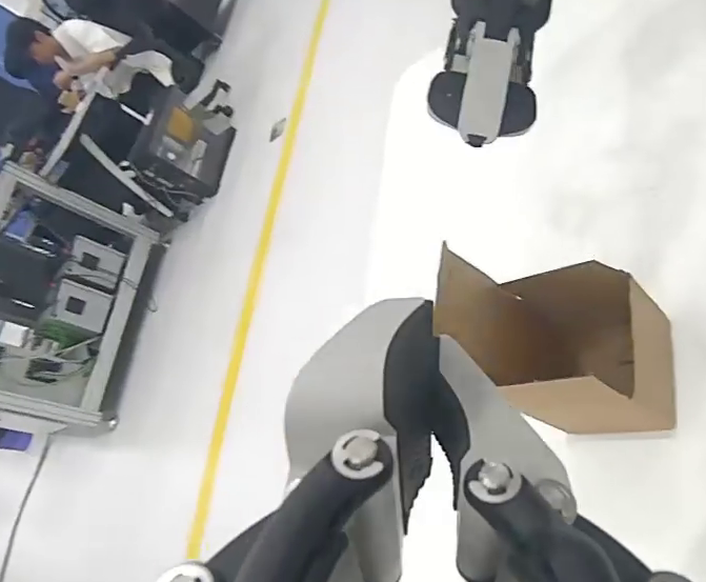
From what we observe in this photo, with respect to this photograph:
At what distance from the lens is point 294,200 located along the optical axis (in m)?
2.336

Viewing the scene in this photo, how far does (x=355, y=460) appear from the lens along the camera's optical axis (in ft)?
0.271

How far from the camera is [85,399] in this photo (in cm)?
281.3

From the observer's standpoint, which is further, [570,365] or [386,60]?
[386,60]

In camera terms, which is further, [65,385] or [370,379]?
[65,385]

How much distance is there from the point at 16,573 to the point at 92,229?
7.339ft

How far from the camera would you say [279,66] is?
314.6 cm

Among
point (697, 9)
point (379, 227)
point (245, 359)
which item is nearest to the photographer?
point (697, 9)

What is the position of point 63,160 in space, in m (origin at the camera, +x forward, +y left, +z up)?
(3.043, 1.592, 0.714)

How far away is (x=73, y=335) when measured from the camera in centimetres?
293.1

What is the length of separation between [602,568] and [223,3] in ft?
17.297

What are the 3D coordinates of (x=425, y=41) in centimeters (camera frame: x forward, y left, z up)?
(206.3, -28.9, 98.7)

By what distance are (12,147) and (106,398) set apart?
1404mm

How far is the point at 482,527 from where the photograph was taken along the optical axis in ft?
0.250

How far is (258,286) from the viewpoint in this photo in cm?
227.5

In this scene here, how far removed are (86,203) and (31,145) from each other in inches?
14.94

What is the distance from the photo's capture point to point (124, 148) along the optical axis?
3139 mm

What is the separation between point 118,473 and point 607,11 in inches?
111.34

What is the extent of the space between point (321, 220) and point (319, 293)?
34.7 cm

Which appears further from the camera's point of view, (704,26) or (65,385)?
(65,385)

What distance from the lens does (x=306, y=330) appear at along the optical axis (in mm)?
1878

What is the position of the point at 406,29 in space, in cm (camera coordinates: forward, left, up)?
(221.0, -22.8, 110.0)

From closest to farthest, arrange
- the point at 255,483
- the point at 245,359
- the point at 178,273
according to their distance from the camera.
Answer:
the point at 255,483
the point at 245,359
the point at 178,273
